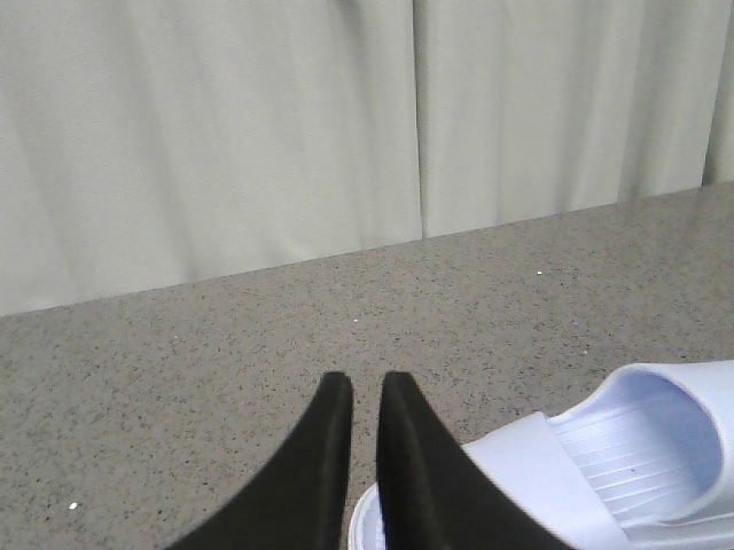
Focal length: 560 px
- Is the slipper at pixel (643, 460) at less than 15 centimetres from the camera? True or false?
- False
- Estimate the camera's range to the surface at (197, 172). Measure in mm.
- 530 millimetres
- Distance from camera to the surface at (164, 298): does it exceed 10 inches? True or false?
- True
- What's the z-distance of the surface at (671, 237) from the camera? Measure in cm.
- 62.7 centimetres
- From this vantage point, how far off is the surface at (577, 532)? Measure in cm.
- 26.6 centimetres
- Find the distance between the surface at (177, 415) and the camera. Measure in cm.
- 41.4 centimetres
